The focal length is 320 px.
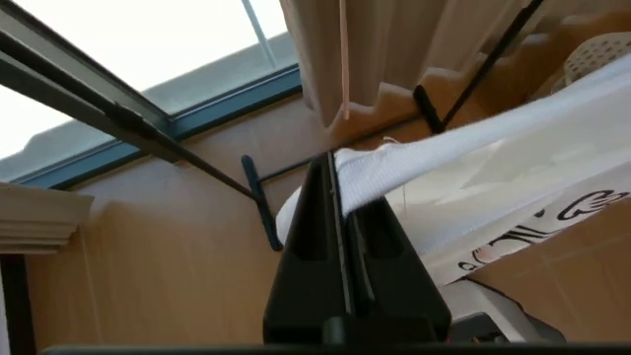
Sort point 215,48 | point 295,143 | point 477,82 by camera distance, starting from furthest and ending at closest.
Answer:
point 295,143 > point 215,48 > point 477,82

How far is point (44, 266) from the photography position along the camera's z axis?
1258 mm

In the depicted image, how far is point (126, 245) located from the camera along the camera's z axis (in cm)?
125.0

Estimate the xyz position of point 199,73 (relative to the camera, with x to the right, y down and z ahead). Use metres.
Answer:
(-0.409, -0.370, 1.152)

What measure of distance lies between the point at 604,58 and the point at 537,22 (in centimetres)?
23.6

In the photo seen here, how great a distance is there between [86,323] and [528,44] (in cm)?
204.6

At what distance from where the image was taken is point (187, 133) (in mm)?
1284

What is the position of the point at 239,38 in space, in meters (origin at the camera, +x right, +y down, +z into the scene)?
(-0.247, -0.456, 1.063)

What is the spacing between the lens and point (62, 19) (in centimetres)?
80.9

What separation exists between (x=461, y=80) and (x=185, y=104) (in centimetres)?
110.4

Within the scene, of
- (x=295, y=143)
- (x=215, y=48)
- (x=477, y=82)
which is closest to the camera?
(x=477, y=82)

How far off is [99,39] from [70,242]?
83.6cm

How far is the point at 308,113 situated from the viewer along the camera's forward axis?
129.7 cm

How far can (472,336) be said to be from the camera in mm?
857

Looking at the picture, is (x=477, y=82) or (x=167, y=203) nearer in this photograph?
(x=477, y=82)

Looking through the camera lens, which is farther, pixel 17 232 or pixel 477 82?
pixel 17 232

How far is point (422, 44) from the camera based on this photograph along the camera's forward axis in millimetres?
1005

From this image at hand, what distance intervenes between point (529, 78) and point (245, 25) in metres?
1.10

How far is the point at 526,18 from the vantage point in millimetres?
622

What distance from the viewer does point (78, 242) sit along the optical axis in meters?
1.27

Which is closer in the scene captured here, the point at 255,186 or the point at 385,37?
the point at 385,37

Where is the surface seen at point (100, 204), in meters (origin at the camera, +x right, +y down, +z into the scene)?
(-0.870, 0.115, 1.299)

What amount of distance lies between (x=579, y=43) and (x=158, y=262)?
1860 millimetres
